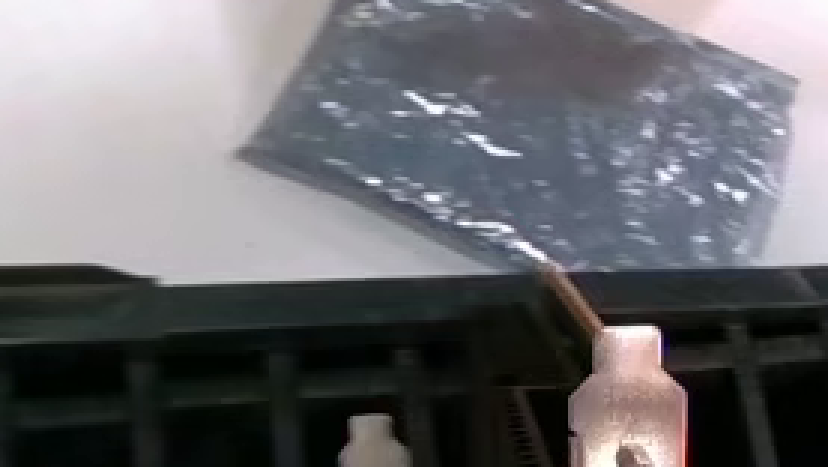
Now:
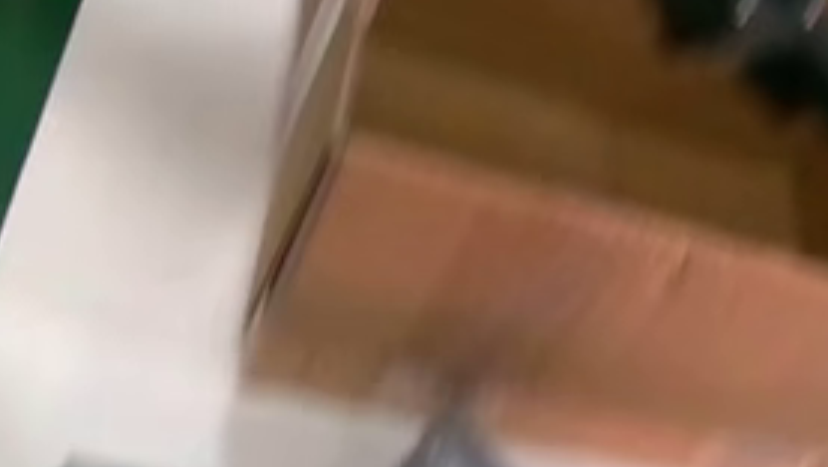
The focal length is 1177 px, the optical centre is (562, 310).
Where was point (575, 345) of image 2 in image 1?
out of view
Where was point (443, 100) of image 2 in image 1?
out of view
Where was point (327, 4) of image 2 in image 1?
out of view
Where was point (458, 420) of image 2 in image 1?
out of view
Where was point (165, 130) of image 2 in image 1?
out of view
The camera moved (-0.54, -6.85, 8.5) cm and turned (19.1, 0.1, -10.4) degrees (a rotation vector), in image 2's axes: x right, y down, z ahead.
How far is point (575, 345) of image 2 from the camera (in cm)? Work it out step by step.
Match in image 1: out of view, so can't triangulate
Estimated depth: about 46.6 cm
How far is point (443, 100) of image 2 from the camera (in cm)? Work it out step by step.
Match in image 1: out of view, so can't triangulate
Estimated depth: about 64.8 cm
